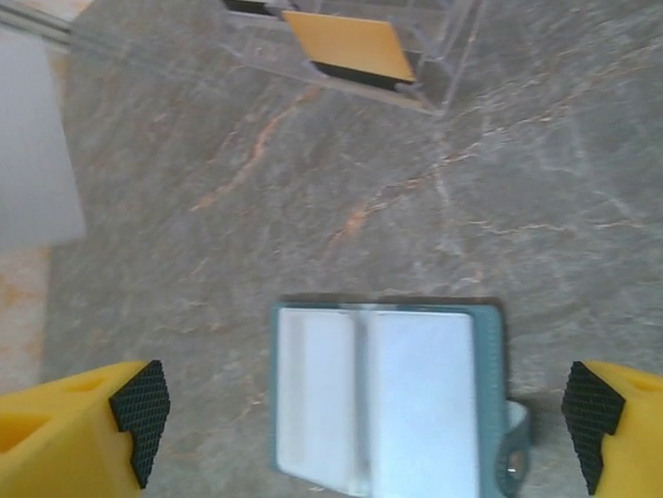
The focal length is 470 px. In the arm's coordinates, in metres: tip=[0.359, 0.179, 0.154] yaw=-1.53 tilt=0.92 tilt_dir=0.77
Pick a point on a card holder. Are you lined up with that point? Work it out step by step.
Card holder: pixel (384, 395)
Spot straight below the gripper: (580, 335)
Gap right in the picture: about -0.097 m
Gap up in the picture: about -0.035 m
Picture right, in the arm's axes = (cos(yaw), sin(yaw)) = (cos(-1.53), sin(-1.53)) = (0.041, -0.999)
Picture up, in the arm's axes = (-sin(yaw), cos(yaw)) = (0.999, 0.041)
Move = gap right * picture right + gap up * picture up = -0.097 * (0.041, -0.999) + (-0.035) * (0.999, 0.041) = (-0.039, 0.095) m
Goal = tip + move = (0.359, 0.179) + (-0.039, 0.095) = (0.320, 0.274) m
Length of the move = sqrt((-0.039)^2 + 0.095^2) = 0.103 m
Lined up (within 0.02 m)? 0.103 >= 0.02, so no
